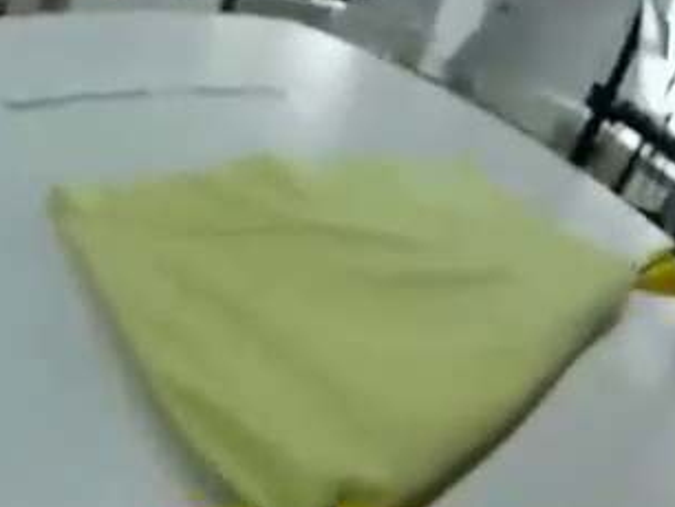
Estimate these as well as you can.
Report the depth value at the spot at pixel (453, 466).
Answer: 0.150 m.
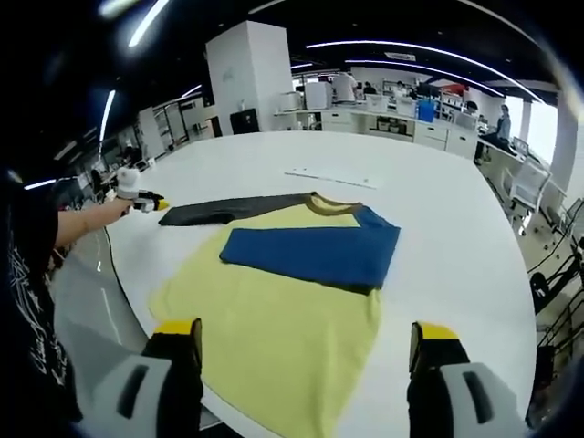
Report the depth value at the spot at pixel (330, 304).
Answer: 0.253 m.
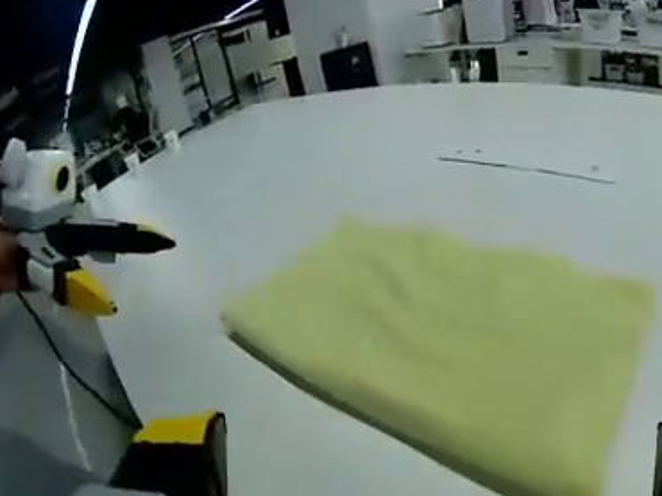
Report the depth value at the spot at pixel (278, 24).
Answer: 3.086 m.
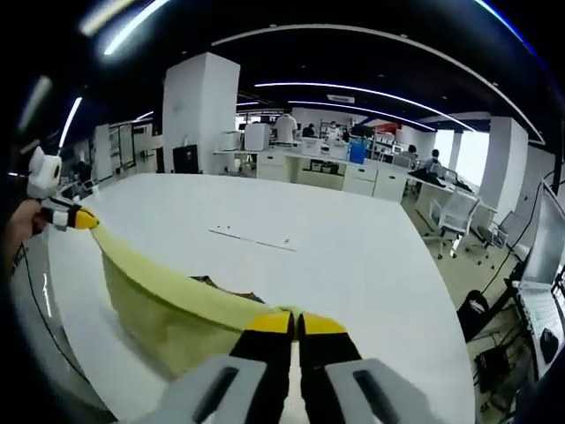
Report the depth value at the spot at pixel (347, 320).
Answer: 0.310 m.
